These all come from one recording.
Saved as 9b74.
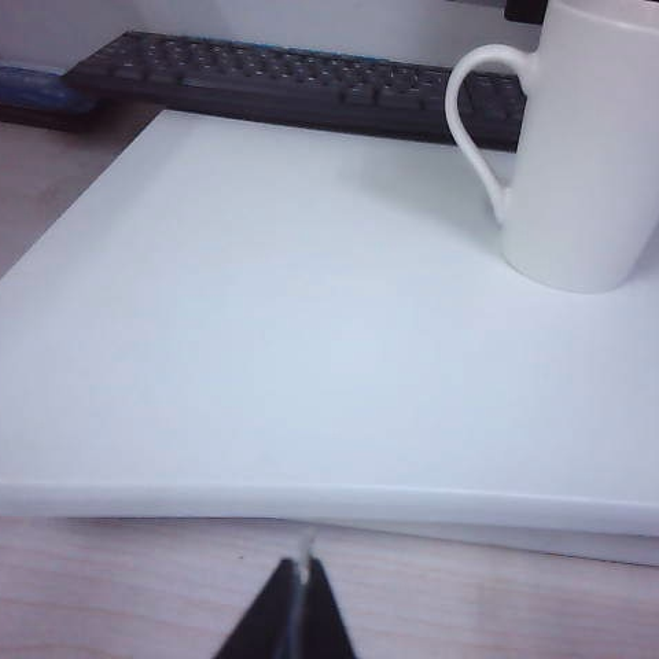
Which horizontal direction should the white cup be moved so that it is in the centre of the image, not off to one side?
Left.
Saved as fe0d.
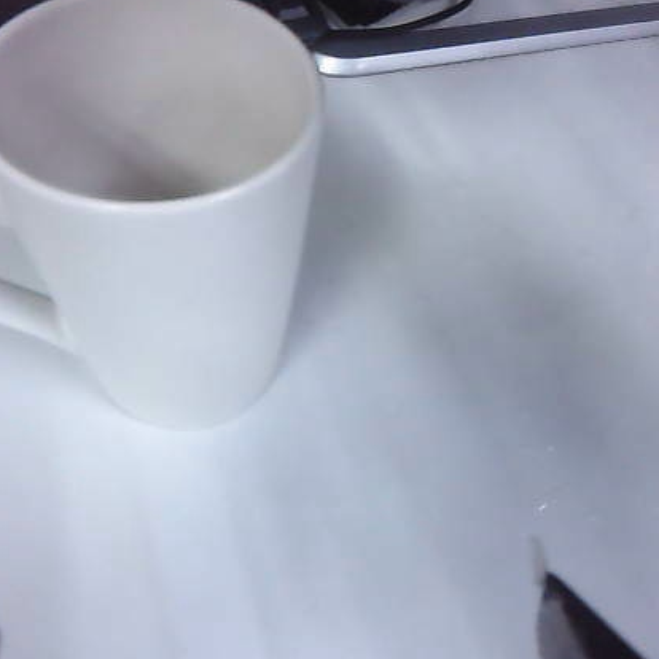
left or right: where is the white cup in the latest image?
Left.
